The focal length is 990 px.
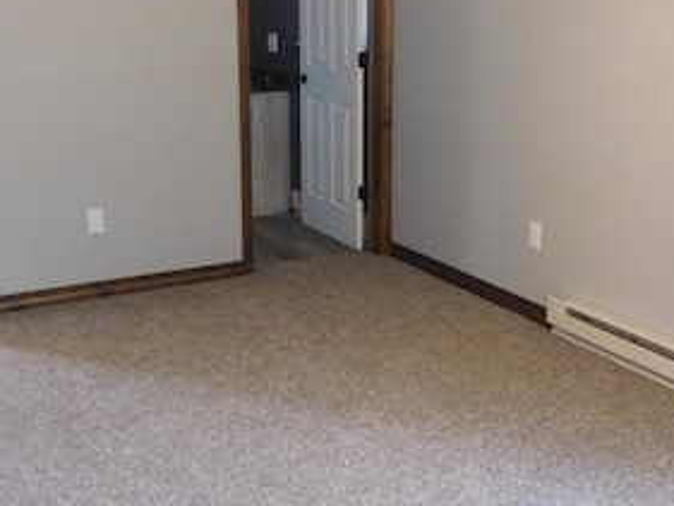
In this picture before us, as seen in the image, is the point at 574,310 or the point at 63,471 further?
the point at 574,310

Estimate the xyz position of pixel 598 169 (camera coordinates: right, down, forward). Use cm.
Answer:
(102, -33, 393)

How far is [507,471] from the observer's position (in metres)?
3.10

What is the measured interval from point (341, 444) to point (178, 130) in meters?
2.09

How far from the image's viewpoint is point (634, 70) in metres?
3.69

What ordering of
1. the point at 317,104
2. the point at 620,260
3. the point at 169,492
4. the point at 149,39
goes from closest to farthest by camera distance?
the point at 169,492
the point at 620,260
the point at 149,39
the point at 317,104

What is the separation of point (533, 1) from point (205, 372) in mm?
2020

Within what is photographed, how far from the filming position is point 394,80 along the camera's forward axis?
5.11 meters

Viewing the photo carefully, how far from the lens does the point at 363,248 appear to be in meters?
5.49

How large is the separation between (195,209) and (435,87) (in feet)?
4.32

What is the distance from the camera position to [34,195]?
451 centimetres

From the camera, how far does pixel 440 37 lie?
472 cm

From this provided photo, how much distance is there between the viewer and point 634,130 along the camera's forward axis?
3731mm

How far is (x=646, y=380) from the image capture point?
148 inches

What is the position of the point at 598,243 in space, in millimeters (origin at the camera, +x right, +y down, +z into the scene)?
(1029, -41, 3987)

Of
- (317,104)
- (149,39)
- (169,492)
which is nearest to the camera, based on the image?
(169,492)

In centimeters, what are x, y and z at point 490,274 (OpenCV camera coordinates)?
(71, 10, 465)

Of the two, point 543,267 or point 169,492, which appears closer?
point 169,492

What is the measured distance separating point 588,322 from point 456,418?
0.86 metres

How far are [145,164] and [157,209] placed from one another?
24 cm

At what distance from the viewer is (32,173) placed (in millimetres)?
4480

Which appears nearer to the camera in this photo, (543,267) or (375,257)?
(543,267)

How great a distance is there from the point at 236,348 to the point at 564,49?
1.79 meters
